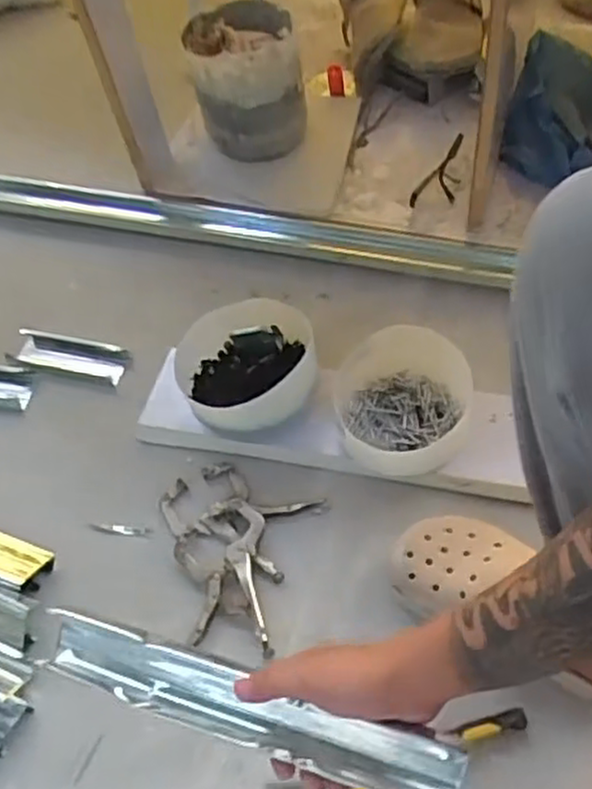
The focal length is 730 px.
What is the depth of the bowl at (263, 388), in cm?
82.0
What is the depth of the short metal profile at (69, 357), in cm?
93.0
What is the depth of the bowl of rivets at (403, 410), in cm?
81.4
